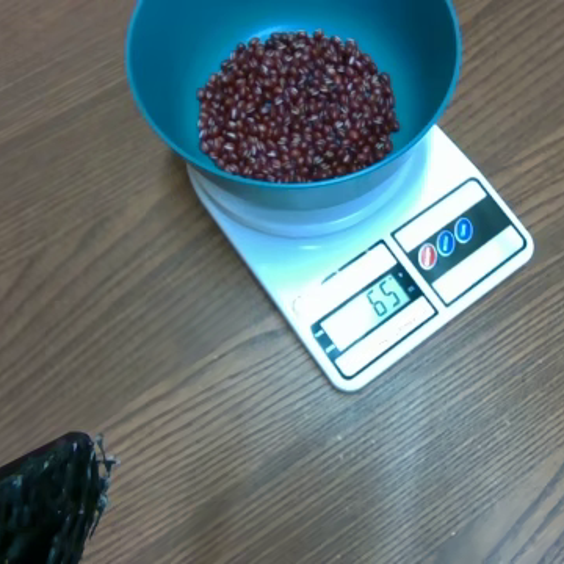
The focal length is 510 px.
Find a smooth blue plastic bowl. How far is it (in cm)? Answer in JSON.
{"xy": [187, 32], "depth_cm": 28.9}
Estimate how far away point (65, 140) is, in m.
0.35
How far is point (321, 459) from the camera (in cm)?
28.7
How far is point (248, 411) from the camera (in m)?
0.29
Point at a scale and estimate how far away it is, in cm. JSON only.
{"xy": [372, 267], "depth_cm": 30.3}
